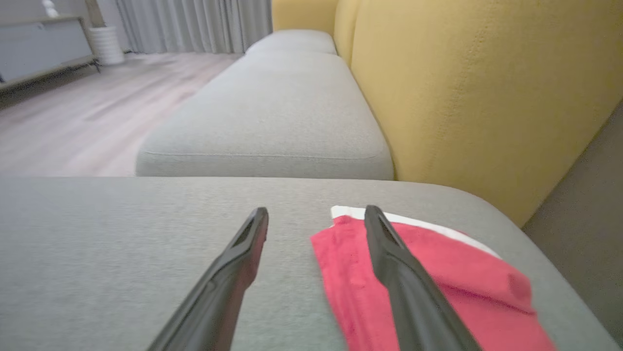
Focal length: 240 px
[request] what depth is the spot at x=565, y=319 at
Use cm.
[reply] roughly 20 cm
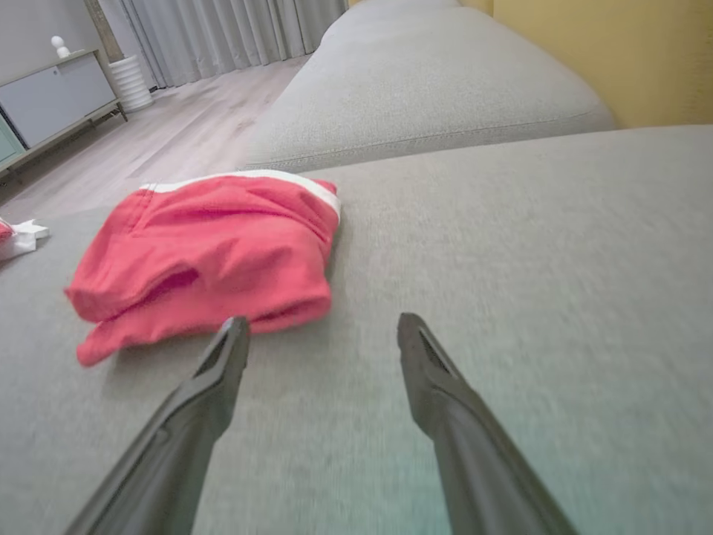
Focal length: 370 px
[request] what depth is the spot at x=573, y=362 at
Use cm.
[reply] roughly 16 cm
